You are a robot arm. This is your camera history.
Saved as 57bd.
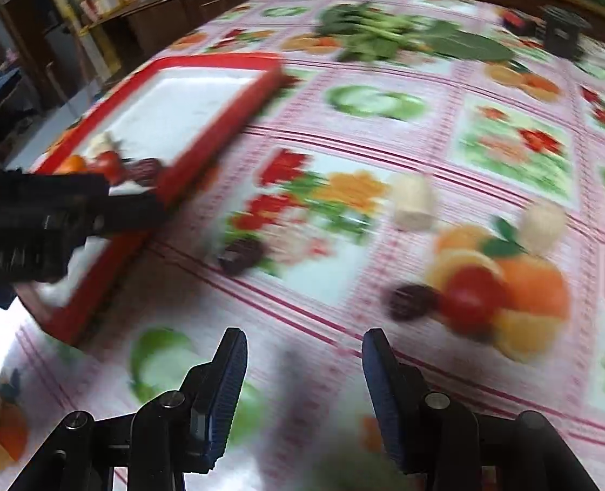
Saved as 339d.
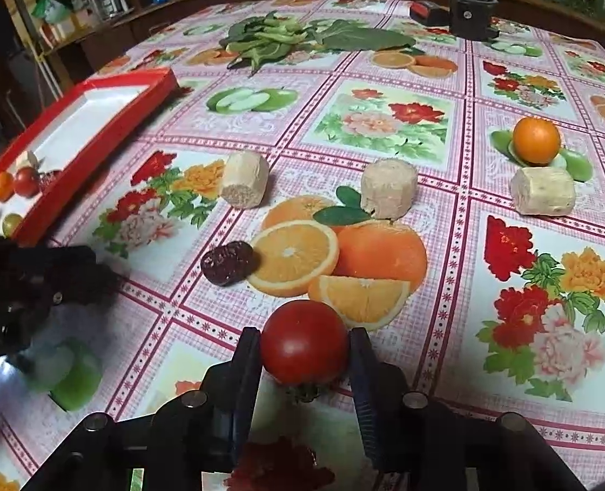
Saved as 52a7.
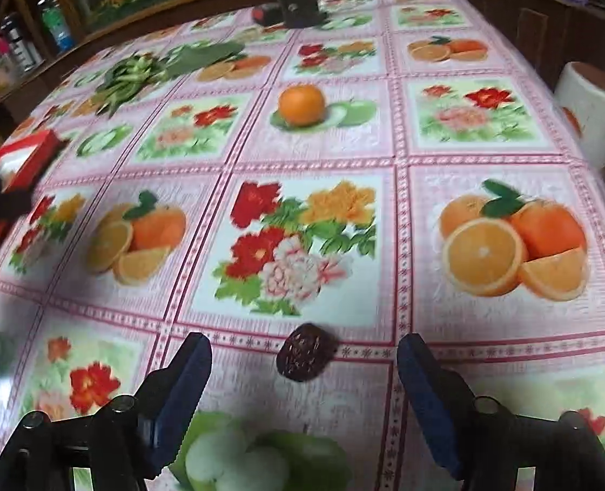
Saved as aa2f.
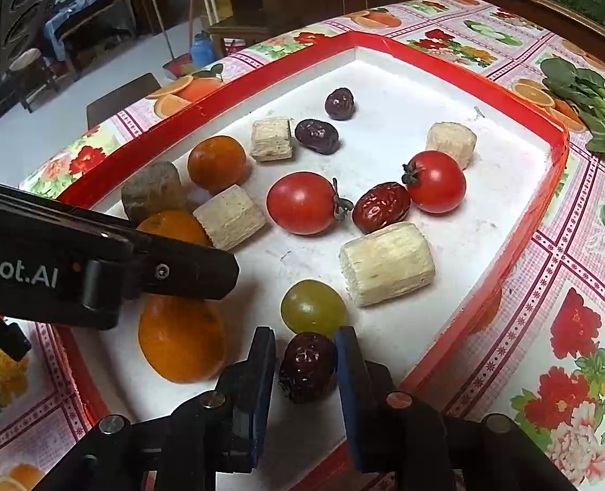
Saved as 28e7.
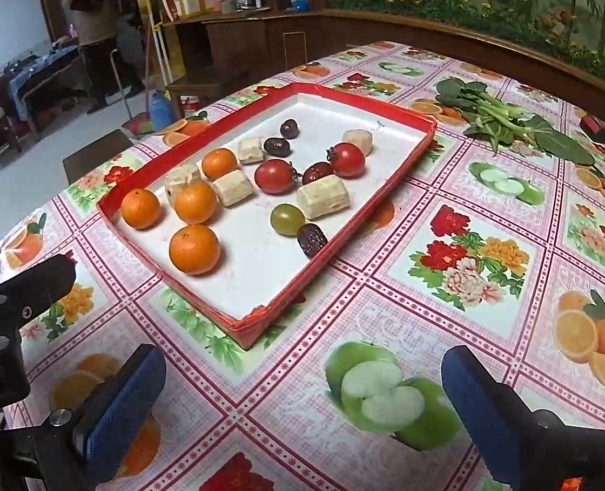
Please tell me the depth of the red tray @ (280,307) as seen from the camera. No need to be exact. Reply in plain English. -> 192 mm or so.
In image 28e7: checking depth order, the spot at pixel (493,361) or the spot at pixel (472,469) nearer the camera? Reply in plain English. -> The spot at pixel (472,469) is closer to the camera.
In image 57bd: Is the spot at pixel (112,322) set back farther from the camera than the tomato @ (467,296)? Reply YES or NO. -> YES
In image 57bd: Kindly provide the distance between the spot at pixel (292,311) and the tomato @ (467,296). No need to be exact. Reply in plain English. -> 86 mm or so.
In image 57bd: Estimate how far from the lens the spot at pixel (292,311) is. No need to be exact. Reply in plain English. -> The depth is 166 mm.
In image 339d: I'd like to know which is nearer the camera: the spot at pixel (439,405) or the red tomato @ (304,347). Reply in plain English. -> The nearer one is the spot at pixel (439,405).
